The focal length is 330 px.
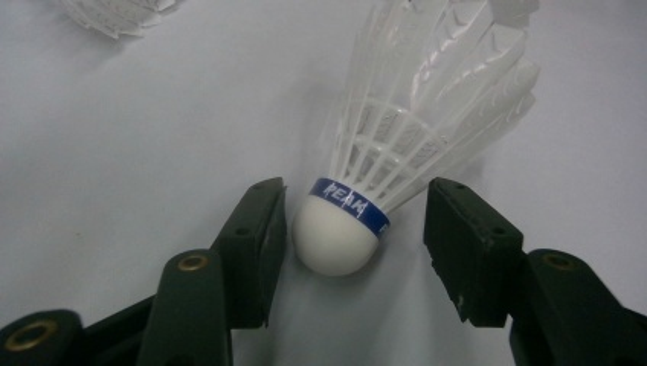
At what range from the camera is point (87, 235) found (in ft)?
0.34

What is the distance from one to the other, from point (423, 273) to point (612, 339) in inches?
2.58

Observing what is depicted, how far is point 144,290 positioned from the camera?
0.321 feet

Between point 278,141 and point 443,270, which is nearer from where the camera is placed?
point 443,270

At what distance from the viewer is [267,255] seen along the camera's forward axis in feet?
0.24

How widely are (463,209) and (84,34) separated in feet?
0.55

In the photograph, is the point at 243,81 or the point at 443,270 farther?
the point at 243,81

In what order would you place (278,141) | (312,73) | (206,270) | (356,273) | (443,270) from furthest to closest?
(312,73), (278,141), (356,273), (443,270), (206,270)

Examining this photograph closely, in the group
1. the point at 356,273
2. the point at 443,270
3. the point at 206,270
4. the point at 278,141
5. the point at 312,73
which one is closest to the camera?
the point at 206,270

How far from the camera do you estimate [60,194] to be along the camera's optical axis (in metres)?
0.11

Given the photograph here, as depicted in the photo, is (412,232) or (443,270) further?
(412,232)

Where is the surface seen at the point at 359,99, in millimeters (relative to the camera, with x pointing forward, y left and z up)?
(88, -9, 22)

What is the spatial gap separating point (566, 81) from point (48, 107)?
23.9cm

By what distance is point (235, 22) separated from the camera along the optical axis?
0.16m

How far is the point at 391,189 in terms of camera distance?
8.5cm

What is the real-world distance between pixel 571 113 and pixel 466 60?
0.375 ft

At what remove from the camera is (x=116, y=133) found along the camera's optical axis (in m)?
0.12

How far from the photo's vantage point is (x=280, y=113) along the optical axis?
13.7 centimetres

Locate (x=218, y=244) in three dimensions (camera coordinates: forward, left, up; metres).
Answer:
(0.067, 0.021, -0.012)

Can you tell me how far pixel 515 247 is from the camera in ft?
0.21

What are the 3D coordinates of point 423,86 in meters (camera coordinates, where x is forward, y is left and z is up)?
(0.085, -0.026, 0.025)

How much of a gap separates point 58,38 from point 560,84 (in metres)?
0.24

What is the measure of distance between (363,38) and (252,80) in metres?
0.07
